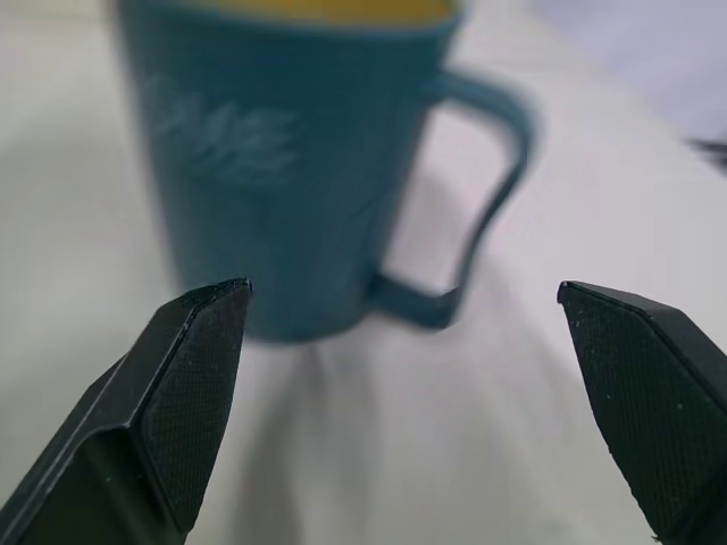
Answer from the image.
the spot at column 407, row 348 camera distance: 147 millimetres
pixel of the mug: column 284, row 170
